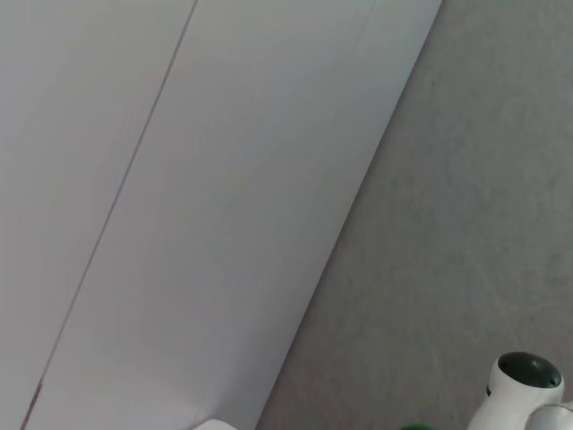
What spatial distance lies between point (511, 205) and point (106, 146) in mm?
862

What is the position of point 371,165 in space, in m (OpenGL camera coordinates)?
(0.191, 0.110, -1.152)

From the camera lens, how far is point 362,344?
1.166 metres

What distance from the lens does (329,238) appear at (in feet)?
3.627

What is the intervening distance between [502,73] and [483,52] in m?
0.056

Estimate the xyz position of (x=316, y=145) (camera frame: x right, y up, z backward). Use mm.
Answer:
(53, 106, -804)

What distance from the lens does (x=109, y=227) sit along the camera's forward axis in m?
0.449

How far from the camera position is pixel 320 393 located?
1203 millimetres

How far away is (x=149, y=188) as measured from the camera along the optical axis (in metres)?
0.475

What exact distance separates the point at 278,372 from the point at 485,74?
0.755m

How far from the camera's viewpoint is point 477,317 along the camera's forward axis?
107.6 cm

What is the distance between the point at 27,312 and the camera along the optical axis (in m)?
0.404

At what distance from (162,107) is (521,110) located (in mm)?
820

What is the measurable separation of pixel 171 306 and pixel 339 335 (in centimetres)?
65.0

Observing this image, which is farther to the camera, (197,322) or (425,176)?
(425,176)

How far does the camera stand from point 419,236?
3.664 ft

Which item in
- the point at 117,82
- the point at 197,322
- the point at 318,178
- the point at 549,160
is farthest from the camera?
the point at 549,160

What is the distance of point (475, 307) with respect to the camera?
107.8 centimetres

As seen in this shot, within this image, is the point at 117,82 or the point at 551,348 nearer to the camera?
the point at 117,82

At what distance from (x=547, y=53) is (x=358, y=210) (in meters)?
0.460

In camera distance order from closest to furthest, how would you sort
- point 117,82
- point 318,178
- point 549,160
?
1. point 117,82
2. point 318,178
3. point 549,160

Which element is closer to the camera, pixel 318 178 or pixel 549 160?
pixel 318 178

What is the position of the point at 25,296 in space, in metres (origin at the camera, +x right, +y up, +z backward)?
(-0.183, -0.057, -0.395)
